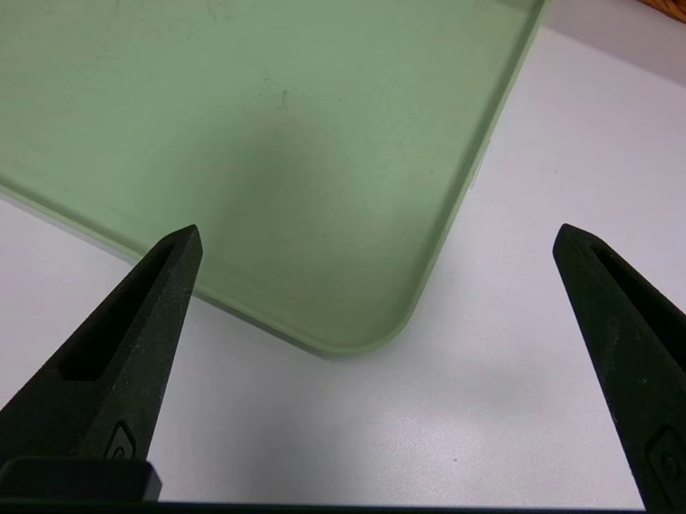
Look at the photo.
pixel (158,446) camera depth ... 21 cm
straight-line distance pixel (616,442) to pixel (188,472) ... 20 cm
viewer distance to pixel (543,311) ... 23 cm
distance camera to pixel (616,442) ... 22 cm
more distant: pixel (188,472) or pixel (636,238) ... pixel (636,238)
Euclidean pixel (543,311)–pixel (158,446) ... 19 cm
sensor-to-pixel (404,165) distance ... 25 cm
